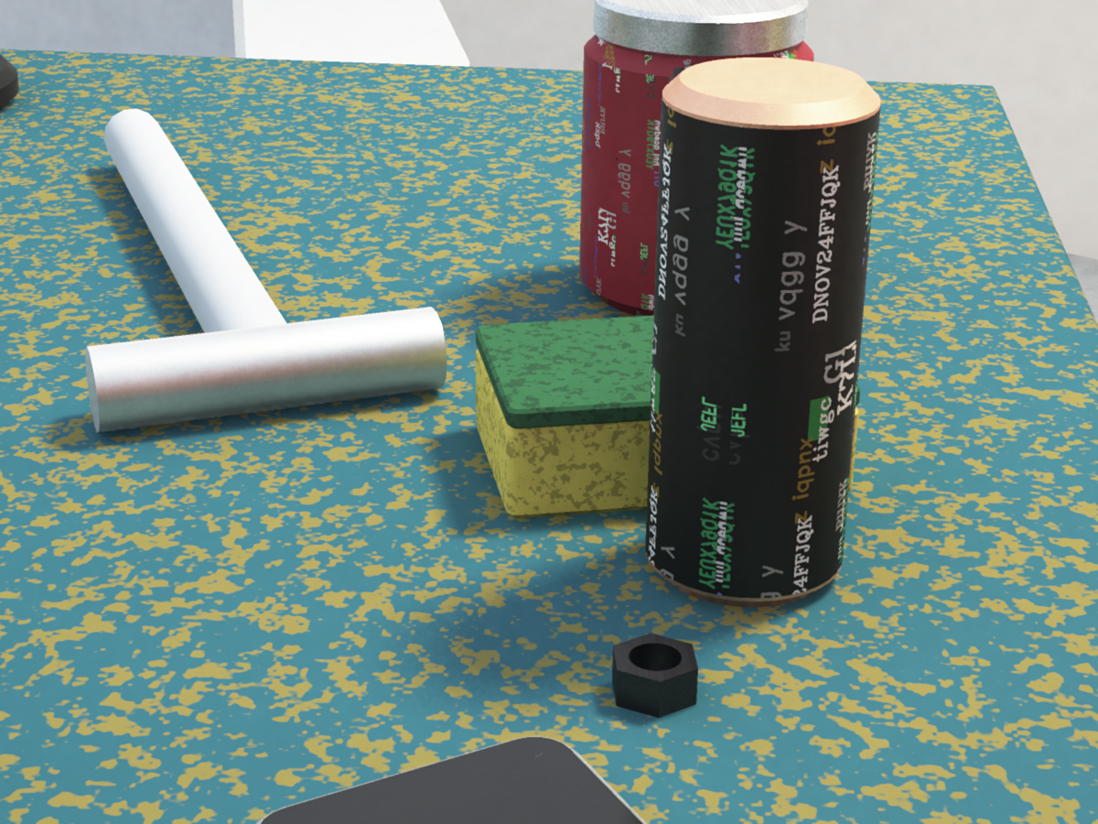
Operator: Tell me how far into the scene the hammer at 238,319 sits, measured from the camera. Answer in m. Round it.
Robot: approximately 0.62 m
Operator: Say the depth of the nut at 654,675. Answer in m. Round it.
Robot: approximately 0.45 m
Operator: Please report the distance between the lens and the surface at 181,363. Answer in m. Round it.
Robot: approximately 0.59 m
